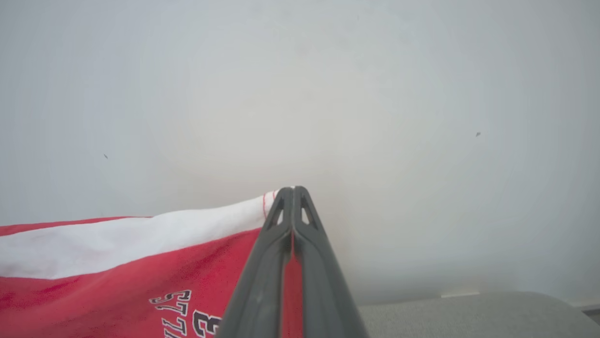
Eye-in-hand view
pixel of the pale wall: x=330, y=92
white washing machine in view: No.
